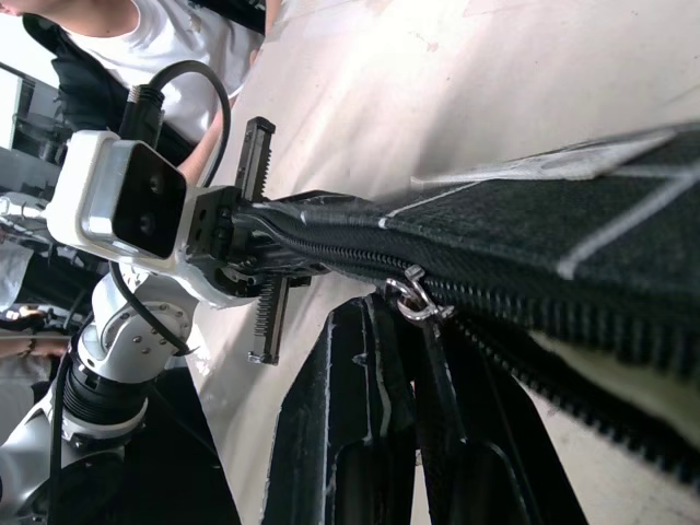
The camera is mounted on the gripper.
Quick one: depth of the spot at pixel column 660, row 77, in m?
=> 0.162 m
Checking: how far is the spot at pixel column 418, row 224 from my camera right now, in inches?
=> 3.0 in
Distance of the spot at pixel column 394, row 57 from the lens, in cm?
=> 31.5 cm
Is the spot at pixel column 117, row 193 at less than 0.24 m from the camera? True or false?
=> true
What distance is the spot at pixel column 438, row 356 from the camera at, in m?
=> 0.068 m
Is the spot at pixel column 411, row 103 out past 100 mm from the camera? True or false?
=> true
